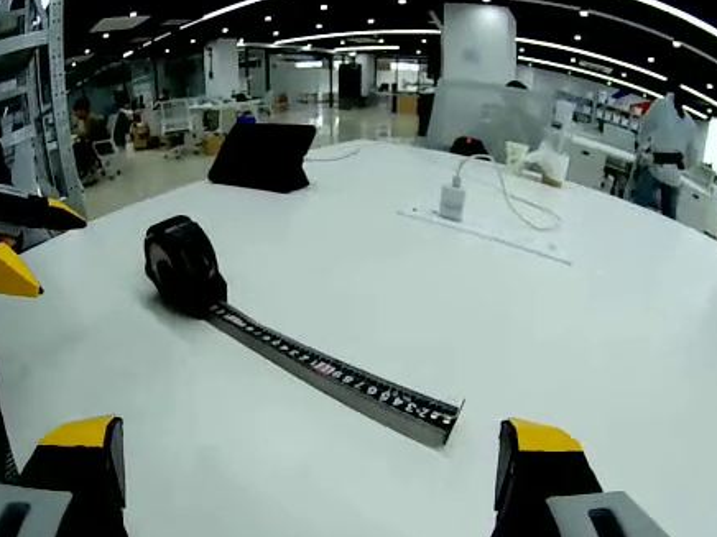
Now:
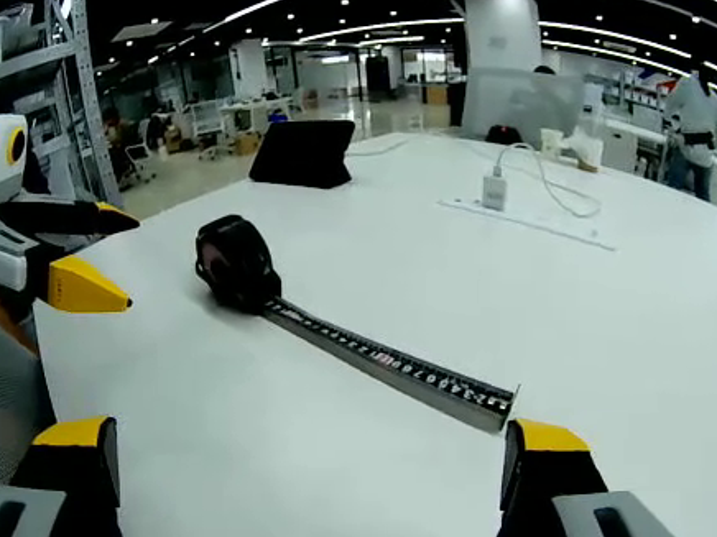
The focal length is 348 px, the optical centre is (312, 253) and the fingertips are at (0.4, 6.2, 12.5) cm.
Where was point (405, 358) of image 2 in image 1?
[346, 369]
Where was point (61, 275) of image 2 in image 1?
out of view
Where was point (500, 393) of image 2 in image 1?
[444, 408]
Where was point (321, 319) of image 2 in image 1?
[264, 325]
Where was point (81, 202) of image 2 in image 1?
[34, 196]
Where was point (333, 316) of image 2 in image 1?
[276, 322]
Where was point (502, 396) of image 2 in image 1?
[446, 411]
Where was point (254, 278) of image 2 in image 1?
[198, 281]
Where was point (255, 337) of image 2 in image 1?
[198, 341]
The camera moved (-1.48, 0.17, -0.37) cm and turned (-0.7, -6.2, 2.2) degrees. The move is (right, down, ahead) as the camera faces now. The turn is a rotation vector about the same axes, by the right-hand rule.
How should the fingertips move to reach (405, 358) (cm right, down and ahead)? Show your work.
In image 1: (346, 369)
Lens distortion: too large to triangulate
Depth ~ 24.5 cm
Right of the camera ~ 6.9 cm
Down from the camera ~ 7.9 cm
From the fingertips = (right, down, depth) - fingertips = (6.9, 7.9, 24.5) - (0.4, 6.2, 12.5) = (6.5, 1.7, 12.0) cm
Is that point where the fingertips would close? no
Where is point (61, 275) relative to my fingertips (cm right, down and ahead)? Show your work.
In image 1: out of view, so can't triangulate
Depth ~ 15.0 cm
Right of the camera ~ -13.3 cm
Down from the camera ~ 1.2 cm
From the fingertips = (right, down, depth) - fingertips = (-13.3, 1.2, 15.0) - (0.4, 6.2, 12.5) = (-13.7, -5.0, 2.5) cm
Is that point where the fingertips would close? no
